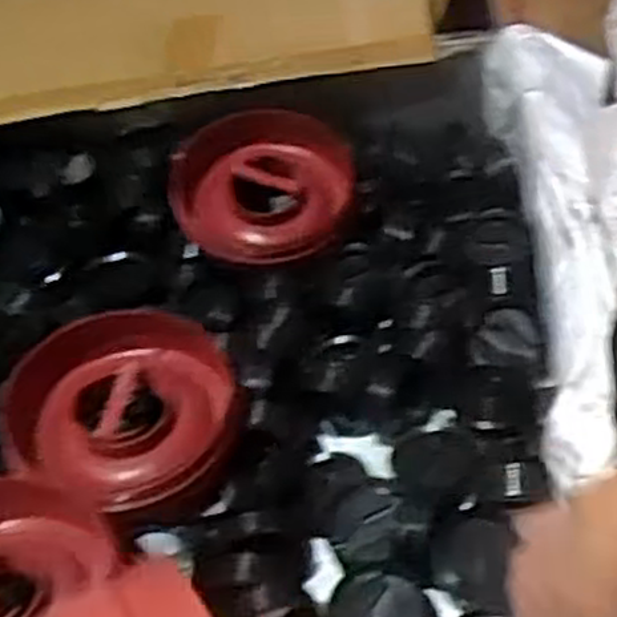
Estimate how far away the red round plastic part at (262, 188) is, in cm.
92.8
